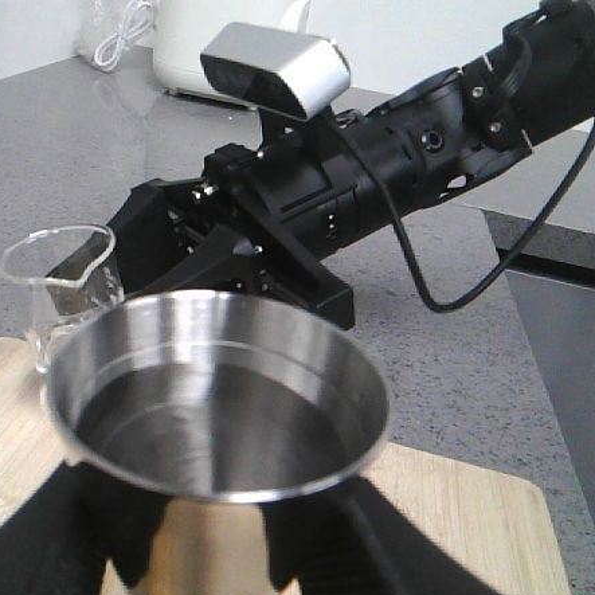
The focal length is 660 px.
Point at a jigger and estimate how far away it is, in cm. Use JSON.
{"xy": [215, 415], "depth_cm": 11.5}
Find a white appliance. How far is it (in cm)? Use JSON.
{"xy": [186, 23], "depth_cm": 92.6}
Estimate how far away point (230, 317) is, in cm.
11.2
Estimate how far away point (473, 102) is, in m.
0.340
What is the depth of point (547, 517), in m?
0.295
